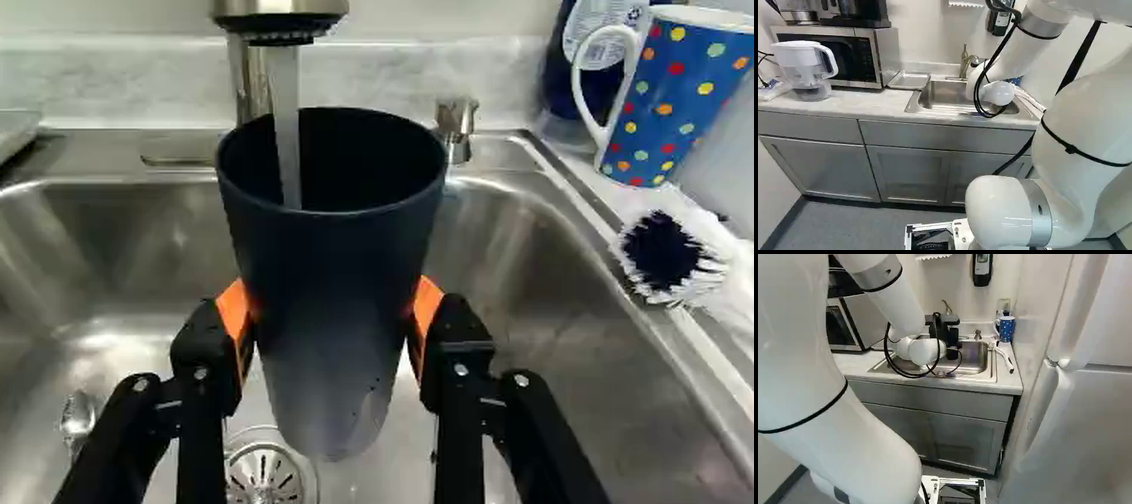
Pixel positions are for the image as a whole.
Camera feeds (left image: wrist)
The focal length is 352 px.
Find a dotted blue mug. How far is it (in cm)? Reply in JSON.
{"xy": [686, 91], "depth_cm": 25.7}
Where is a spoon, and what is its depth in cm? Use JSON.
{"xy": [78, 417], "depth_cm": 34.1}
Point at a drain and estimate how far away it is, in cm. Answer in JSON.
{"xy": [266, 497], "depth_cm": 31.3}
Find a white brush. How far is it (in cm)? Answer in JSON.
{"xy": [672, 256], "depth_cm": 19.9}
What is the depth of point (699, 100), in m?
0.26
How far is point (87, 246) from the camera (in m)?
0.35
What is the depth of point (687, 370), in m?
0.18
